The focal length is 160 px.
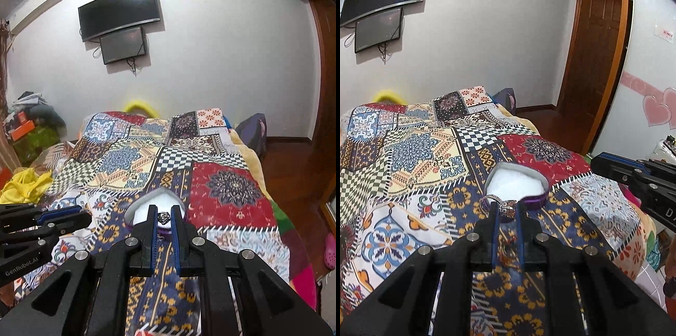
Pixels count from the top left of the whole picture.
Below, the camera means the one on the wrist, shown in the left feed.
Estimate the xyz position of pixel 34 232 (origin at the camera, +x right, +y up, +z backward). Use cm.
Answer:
(-11.3, -5.5, -9.3)

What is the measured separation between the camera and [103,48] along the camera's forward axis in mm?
1044

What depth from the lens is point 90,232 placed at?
0.256m

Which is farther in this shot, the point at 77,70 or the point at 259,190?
the point at 77,70

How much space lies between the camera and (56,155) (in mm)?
970

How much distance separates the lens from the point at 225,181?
31.3 centimetres

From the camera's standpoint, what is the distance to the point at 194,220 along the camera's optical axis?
251mm

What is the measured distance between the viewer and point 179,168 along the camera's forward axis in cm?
37.8

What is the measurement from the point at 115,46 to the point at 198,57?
728 millimetres

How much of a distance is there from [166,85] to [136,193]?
127.6 cm

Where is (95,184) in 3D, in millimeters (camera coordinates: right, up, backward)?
(-187, -43, -382)

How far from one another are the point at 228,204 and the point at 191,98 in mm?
1329

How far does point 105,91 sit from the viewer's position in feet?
4.446

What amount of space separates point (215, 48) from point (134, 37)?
0.693 meters

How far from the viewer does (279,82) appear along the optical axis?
116.2 cm

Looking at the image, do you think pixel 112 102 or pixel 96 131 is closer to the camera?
pixel 96 131

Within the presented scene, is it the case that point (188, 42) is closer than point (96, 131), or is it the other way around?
point (96, 131)
